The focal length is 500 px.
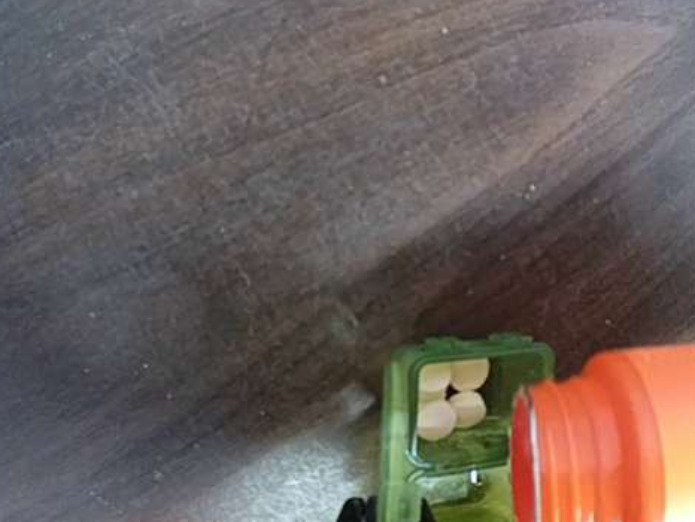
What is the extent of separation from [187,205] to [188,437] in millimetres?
62

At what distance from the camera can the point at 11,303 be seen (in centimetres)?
11.9

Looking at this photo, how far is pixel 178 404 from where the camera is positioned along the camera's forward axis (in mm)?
127

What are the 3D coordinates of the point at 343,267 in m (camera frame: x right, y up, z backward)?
(-0.001, -0.002, -0.131)

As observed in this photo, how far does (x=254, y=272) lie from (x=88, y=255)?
4.5 cm

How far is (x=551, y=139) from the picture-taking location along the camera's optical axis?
5.39 inches

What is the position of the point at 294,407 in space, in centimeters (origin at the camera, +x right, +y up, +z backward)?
(-1.4, -3.9, -13.1)

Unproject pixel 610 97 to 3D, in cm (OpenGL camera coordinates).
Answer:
(8.3, 5.2, -13.9)

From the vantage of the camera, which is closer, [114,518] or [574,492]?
[574,492]

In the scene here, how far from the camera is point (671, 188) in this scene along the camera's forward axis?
144 millimetres

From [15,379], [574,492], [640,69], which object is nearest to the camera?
[574,492]

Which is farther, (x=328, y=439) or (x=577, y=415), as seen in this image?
(x=328, y=439)

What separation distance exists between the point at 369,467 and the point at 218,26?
0.129 m

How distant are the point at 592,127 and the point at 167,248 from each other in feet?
0.422

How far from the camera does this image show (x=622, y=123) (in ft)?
0.460

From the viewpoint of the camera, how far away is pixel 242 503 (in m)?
0.130

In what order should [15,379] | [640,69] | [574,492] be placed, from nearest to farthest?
[574,492] → [15,379] → [640,69]

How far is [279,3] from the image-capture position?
124 millimetres

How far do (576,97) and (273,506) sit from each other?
151 mm

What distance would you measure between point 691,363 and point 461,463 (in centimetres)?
5.0

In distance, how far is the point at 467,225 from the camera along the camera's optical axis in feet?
0.442

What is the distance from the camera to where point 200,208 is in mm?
125

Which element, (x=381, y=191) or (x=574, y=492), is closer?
(x=574, y=492)
